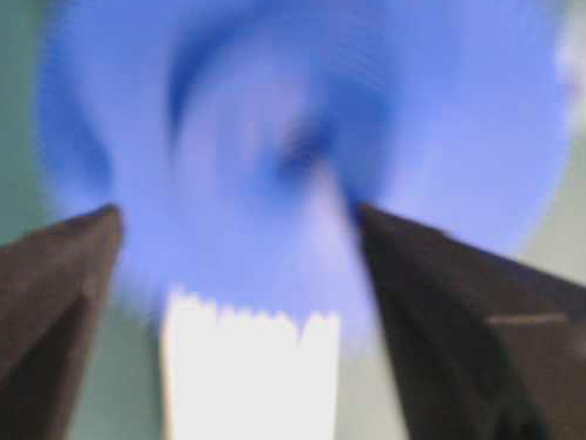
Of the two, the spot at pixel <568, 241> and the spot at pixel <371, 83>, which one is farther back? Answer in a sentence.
The spot at pixel <568, 241> is the farther one.
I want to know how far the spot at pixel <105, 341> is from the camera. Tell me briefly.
11.5 inches.
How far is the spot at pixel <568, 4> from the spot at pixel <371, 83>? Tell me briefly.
approx 3.8 inches
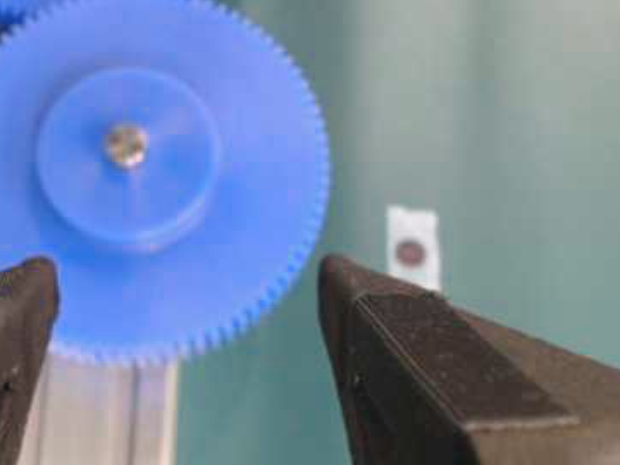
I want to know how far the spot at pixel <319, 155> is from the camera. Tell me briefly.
13.2 inches.
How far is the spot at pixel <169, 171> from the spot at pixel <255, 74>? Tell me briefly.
approx 1.7 inches
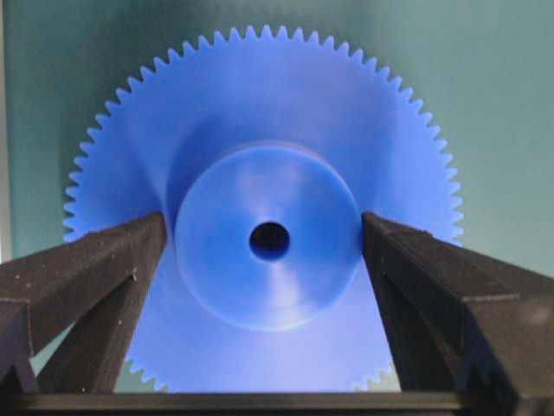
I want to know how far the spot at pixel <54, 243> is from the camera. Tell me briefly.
6.7 inches.
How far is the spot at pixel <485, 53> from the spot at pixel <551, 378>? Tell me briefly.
approx 4.6 inches
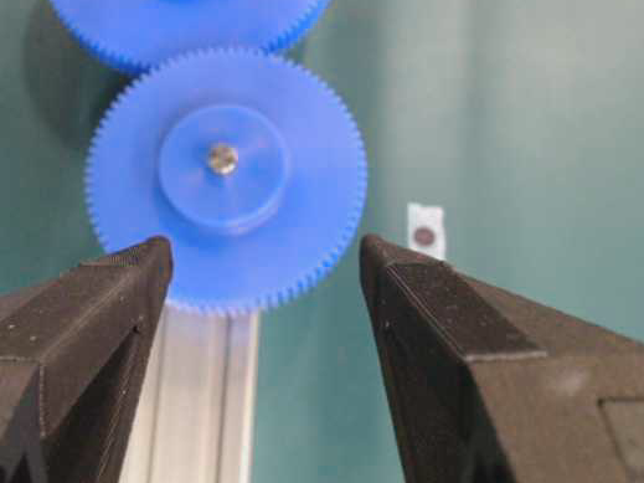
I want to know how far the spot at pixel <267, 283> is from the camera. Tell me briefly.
12.7 inches.
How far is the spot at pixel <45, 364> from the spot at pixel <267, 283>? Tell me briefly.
approx 8.8 inches
